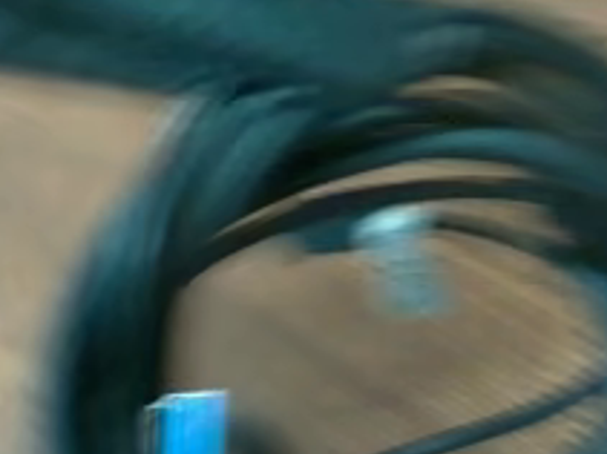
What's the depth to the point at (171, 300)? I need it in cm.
12.0 cm.
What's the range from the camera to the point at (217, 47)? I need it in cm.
11.9 cm.
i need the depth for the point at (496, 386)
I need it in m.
0.344 m.
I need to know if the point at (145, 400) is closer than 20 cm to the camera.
Yep.
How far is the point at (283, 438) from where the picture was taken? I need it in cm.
38.2 cm.
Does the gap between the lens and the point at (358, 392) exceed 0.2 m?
Yep.
